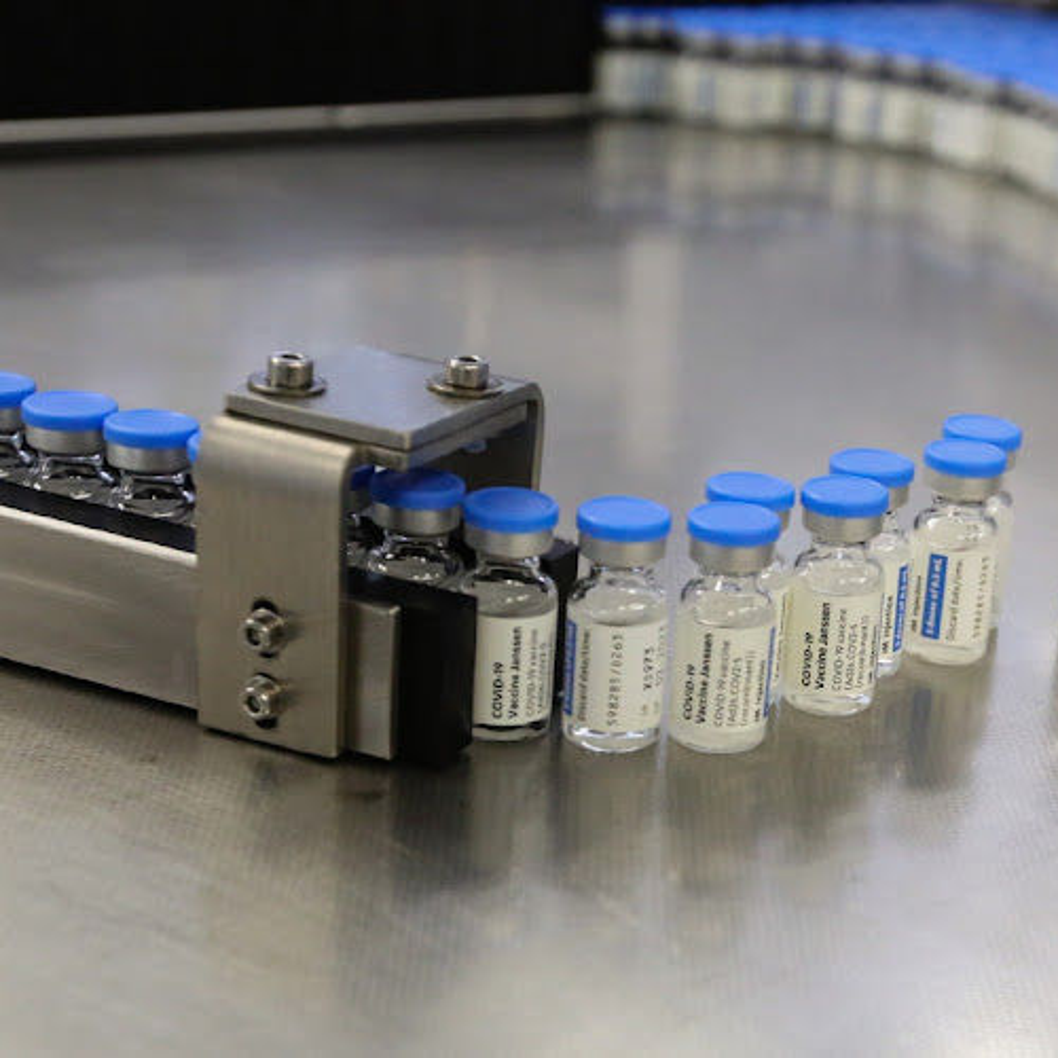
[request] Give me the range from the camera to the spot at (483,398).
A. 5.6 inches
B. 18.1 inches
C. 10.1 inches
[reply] B
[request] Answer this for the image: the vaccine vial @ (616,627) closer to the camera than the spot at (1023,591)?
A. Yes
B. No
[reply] A
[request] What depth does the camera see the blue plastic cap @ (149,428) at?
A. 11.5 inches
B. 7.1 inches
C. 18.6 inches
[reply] C
